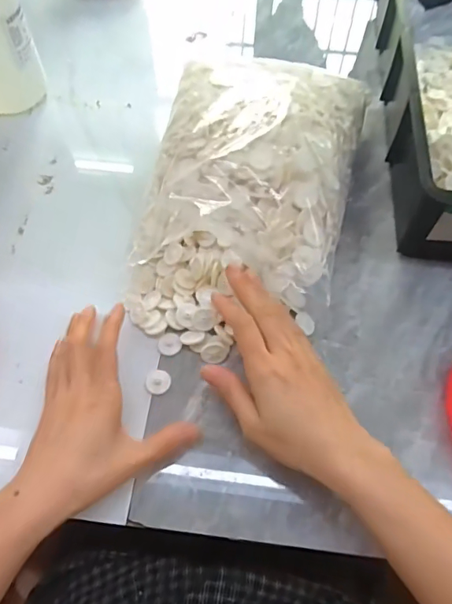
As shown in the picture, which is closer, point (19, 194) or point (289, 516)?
point (289, 516)

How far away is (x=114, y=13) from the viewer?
68.1 cm

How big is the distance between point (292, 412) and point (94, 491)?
6.02 inches

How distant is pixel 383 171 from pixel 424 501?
37.1 centimetres

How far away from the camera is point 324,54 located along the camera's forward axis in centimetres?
63.6

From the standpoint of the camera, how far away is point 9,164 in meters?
0.52

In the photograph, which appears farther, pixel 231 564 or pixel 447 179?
pixel 447 179

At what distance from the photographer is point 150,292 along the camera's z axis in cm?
43.6

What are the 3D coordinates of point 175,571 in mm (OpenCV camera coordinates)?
(-45, 244, 411)

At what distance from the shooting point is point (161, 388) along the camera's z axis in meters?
0.39

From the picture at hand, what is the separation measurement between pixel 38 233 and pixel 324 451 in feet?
1.18

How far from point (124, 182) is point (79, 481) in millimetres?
339

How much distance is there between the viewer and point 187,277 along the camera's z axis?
430 mm

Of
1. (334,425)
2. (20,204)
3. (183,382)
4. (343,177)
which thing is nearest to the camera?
(334,425)

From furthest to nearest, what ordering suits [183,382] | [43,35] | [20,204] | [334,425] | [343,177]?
[43,35], [20,204], [343,177], [183,382], [334,425]

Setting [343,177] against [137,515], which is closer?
[137,515]

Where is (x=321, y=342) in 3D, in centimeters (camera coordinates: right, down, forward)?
(8.9, 3.8, 42.0)

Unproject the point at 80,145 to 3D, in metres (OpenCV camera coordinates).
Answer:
(-0.173, -0.187, 0.541)

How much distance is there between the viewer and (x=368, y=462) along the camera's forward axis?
30.7 cm

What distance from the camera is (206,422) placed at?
0.38 meters

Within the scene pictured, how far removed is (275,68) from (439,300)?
29.1 centimetres

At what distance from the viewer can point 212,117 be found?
44.9cm

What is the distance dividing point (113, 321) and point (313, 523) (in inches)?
8.76
